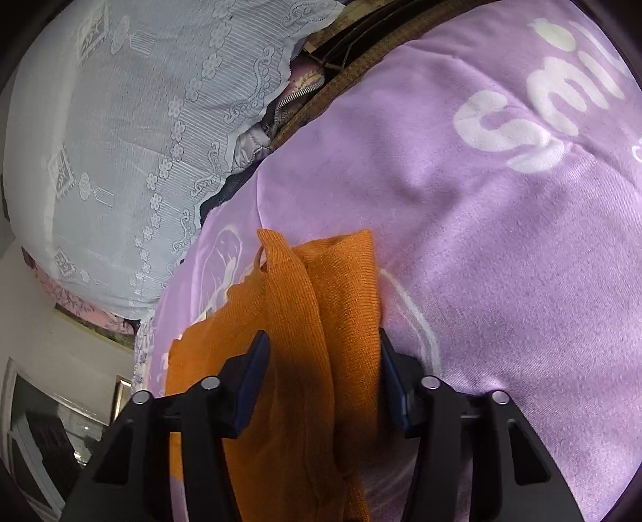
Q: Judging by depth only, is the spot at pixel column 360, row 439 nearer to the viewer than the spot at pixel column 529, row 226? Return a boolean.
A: false
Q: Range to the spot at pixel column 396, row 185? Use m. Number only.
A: 0.125
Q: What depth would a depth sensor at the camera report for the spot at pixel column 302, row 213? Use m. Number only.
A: 0.190
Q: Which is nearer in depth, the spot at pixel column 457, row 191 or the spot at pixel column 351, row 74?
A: spot at pixel column 457, row 191
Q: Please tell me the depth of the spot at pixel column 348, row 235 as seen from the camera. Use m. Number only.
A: 0.147
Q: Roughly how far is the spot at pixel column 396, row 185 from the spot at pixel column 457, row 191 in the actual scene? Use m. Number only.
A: 0.038
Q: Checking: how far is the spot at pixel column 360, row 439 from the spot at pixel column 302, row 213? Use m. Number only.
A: 0.159
